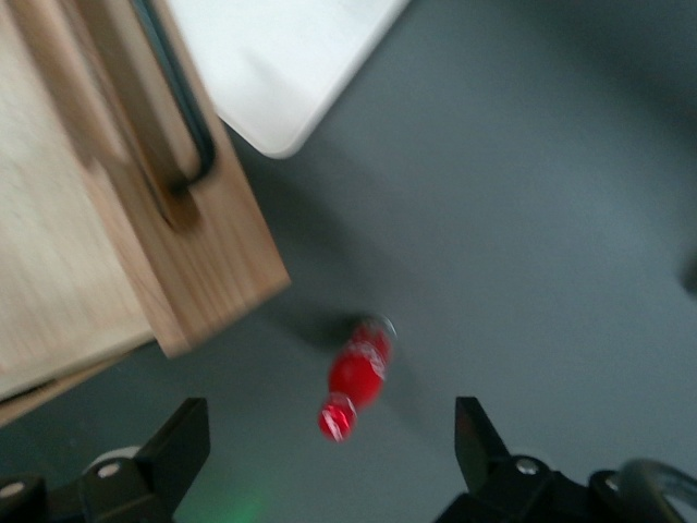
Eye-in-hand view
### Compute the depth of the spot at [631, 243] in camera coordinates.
431 millimetres

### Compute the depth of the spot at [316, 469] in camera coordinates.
578 millimetres

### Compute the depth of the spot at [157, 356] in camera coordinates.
589 millimetres

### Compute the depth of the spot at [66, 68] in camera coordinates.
197 millimetres

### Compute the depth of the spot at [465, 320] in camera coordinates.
486 millimetres

